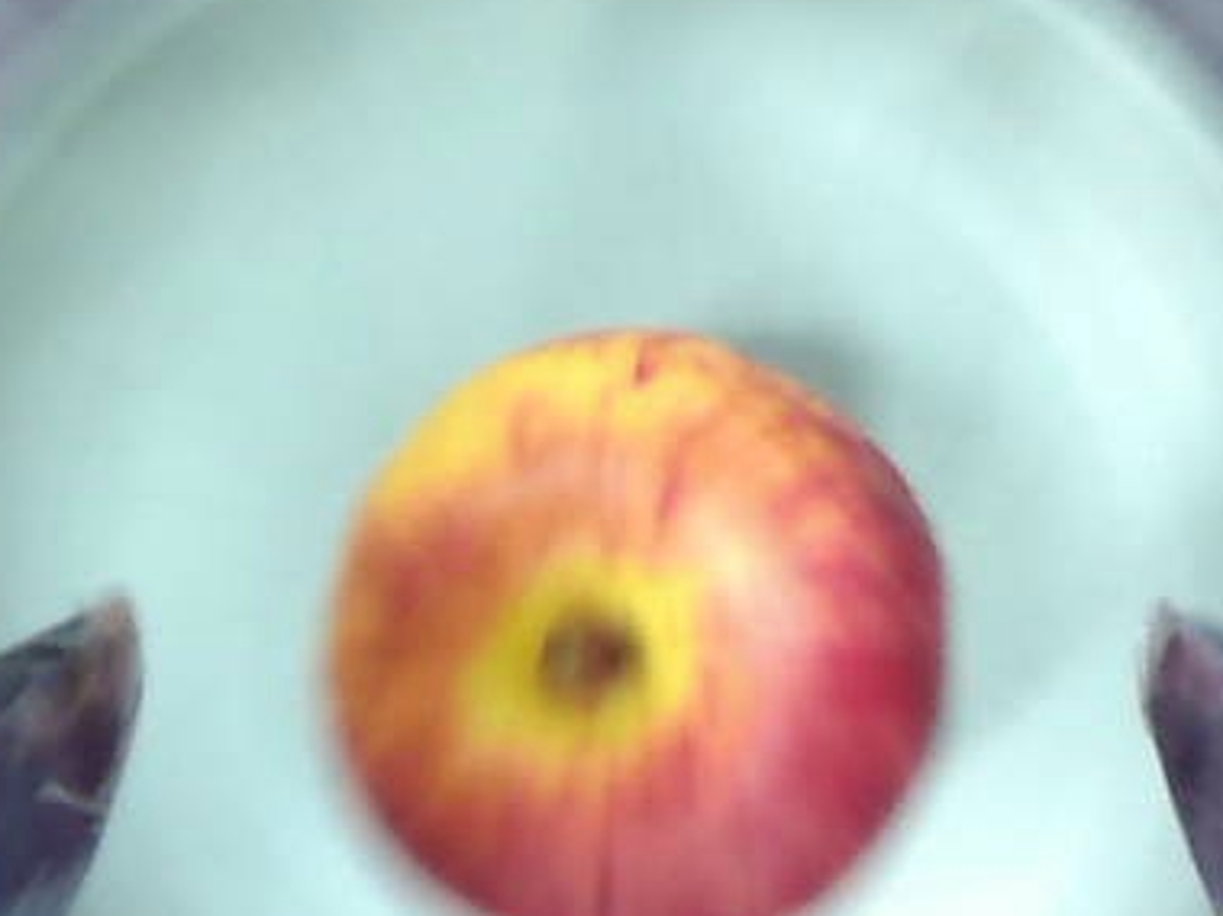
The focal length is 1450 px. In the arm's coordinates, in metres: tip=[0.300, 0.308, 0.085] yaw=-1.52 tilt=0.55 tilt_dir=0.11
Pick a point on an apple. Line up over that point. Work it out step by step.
Apple: pixel (634, 640)
Going straight down, the gripper lands at: (650, 640)
Offset right in the image ≈ -0.001 m
Offset up in the image ≈ 0.000 m
Image right, in the arm's axes = (cos(yaw), sin(yaw)) = (cos(-1.52), sin(-1.52)) = (0.051, -0.999)
Image up, in the arm's axes = (-sin(yaw), cos(yaw)) = (0.999, 0.051)
Move = offset right × image right + offset up × image up = -0.001 × (0.051, -0.999) + 0.000 × (0.999, 0.051) = (0.000, 0.001) m
Goal = tip + move = (0.300, 0.308) + (0.000, 0.001) = (0.300, 0.309) m
Distance to move = √(0.000² + 0.001²) = 0.001 m
Lined up to begin with (within 0.02 m)? 0.001 < 0.02, so yes
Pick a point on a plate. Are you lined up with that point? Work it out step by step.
Plate: pixel (1111, 266)
Going straight down, the gripper lands at: (650, 640)
Offset right in the image ≈ 0.060 m
Offset up in the image ≈ 0.049 m
Image right, in the arm's axes = (cos(yaw), sin(yaw)) = (cos(-1.52), sin(-1.52)) = (0.051, -0.999)
Image up, in the arm's axes = (-sin(yaw), cos(yaw)) = (0.999, 0.051)
Move = offset right × image right + offset up × image up = 0.060 × (0.051, -0.999) + 0.049 × (0.999, 0.051) = (0.052, -0.057) m
Goal = tip + move = (0.300, 0.308) + (0.052, -0.057) = (0.352, 0.251) m
Distance to move = √(0.052² + (-0.057)²) = 0.077 m
Lined up (within 0.02 m)? 0.077 ≥ 0.02, so no
